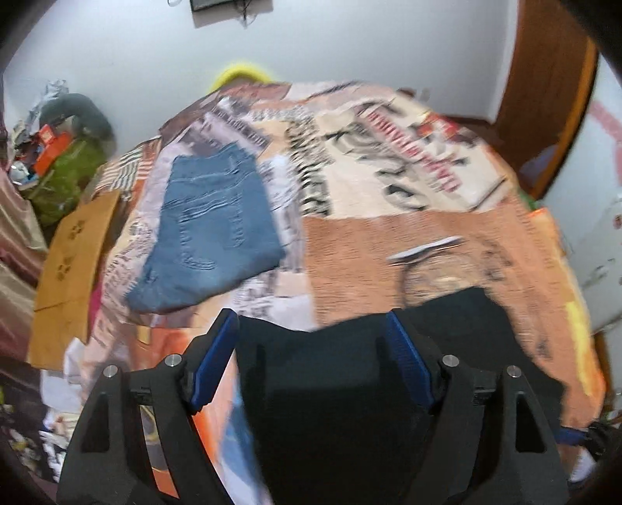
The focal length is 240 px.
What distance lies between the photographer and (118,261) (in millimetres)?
281

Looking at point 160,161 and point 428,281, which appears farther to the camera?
point 160,161

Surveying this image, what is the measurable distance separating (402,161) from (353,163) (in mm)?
89

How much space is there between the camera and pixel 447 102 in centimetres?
141.1

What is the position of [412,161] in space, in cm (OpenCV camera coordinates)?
(18.1, -16.2, 38.6)

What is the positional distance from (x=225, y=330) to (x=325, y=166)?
0.302 metres

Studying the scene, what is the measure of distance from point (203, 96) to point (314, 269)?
1.351m

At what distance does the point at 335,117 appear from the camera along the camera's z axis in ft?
1.544

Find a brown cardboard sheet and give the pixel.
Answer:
[74, 264]

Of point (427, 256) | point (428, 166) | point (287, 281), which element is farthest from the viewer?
point (428, 166)

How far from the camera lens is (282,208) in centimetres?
34.5

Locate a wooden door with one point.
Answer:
(544, 78)

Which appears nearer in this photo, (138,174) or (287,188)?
(287,188)

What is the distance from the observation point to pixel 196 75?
3.057ft

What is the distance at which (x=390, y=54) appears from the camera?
41.90 inches

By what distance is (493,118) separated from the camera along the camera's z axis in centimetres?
145.9

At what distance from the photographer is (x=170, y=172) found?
430 mm

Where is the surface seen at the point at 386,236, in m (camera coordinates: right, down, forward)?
(0.094, -0.018, 0.296)

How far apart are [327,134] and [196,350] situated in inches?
18.64
